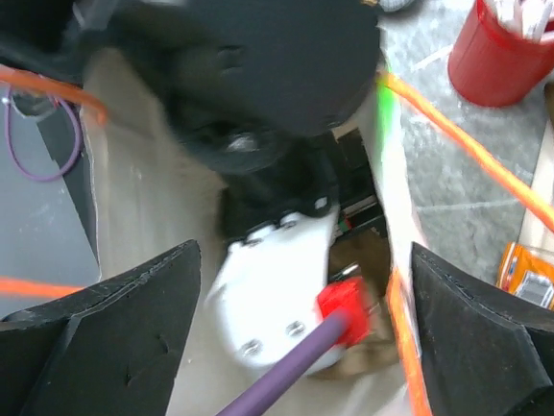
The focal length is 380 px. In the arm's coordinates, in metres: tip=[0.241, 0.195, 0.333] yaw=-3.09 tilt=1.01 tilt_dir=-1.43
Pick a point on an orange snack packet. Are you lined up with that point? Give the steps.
Orange snack packet: at (530, 278)
Going straight down, the gripper lands at: (308, 250)
Gap right in the image ≈ 0.186 m
Gap up in the image ≈ -0.029 m
Image right, in the arm's axes = (cos(yaw), sin(yaw)) = (cos(-3.09), sin(-3.09)) = (-0.999, -0.052)
Image up, in the arm's axes = (-sin(yaw), cos(yaw)) = (0.052, -0.999)
Move = gap right * image right + gap up * image up = 0.186 * (-0.999, -0.052) + (-0.029) * (0.052, -0.999) = (-0.187, 0.019) m
New position = tip + move = (0.241, 0.195) + (-0.187, 0.019) = (0.054, 0.214) m
Length of the move = sqrt((-0.187)^2 + 0.019^2) = 0.188 m
Lined up (within 0.02 m)? 0.188 >= 0.02, so no
